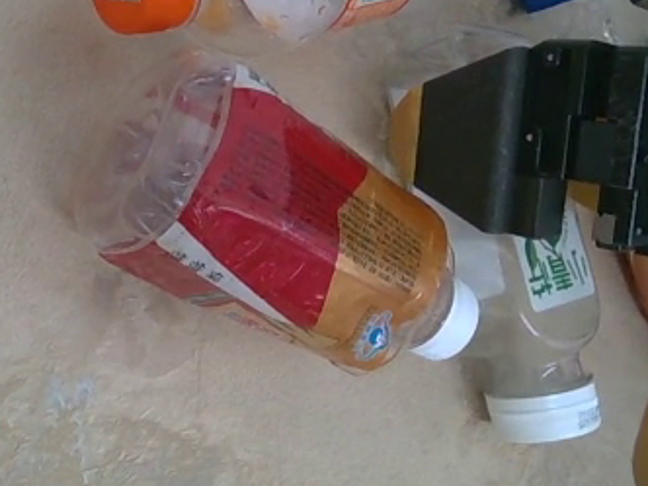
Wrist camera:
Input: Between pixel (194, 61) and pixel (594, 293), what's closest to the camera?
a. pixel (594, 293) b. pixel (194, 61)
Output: b
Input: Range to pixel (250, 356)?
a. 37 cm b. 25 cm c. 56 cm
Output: b
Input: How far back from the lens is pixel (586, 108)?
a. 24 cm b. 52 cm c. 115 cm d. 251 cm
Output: a
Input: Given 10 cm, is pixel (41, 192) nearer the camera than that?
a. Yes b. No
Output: b
